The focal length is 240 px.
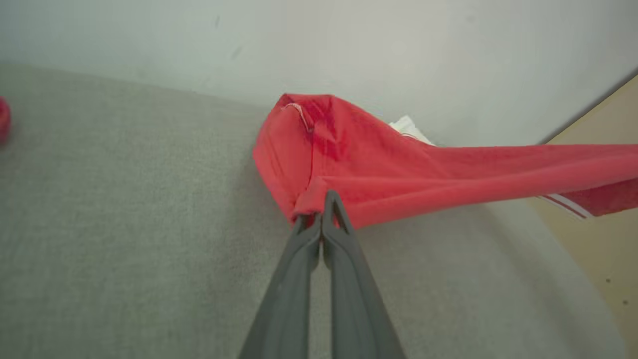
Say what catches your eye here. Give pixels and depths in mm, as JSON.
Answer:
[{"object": "pale wall", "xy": [349, 50], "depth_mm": 407}]

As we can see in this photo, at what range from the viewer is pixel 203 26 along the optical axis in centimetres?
30.7

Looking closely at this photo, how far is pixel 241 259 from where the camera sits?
15.8 cm

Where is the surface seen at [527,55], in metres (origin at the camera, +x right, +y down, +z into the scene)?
(0.491, -0.322, 0.548)

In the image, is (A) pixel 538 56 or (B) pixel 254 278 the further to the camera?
(A) pixel 538 56

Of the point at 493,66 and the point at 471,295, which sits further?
the point at 493,66

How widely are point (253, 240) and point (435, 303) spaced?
0.568 feet

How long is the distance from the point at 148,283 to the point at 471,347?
25.1cm

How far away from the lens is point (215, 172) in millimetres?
191

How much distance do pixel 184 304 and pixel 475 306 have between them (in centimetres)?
26.2

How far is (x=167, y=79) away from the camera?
0.337 m

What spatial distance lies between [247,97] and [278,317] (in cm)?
41.0

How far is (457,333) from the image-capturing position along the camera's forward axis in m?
0.206

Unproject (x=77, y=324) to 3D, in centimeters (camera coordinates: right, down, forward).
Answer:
(-11.2, 6.2, 10.4)

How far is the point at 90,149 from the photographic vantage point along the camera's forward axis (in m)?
0.155

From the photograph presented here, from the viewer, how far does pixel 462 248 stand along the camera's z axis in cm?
30.0

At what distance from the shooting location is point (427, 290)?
223 mm

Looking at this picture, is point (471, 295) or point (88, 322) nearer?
point (88, 322)
